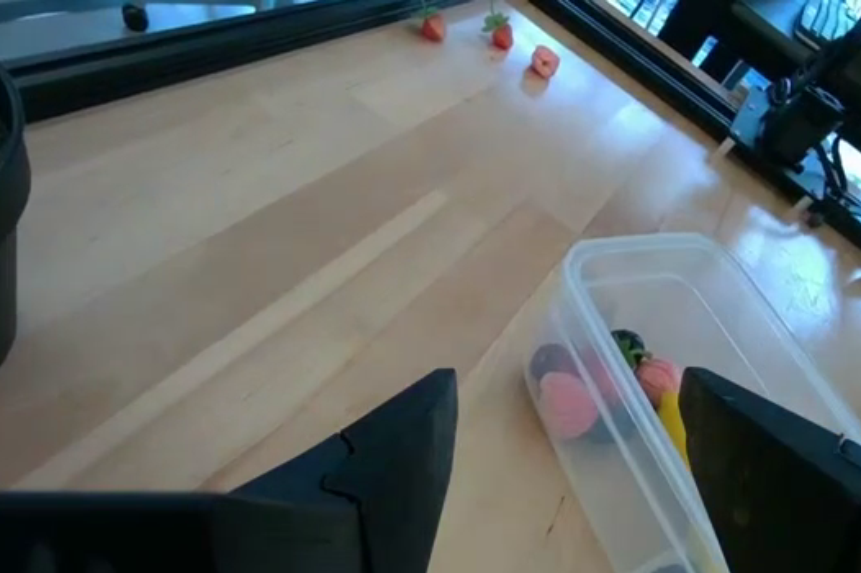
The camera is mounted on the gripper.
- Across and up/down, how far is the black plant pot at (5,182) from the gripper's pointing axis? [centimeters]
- 14.5 centimeters left, 3.7 centimeters up
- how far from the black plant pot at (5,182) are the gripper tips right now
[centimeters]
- 15.7 centimeters
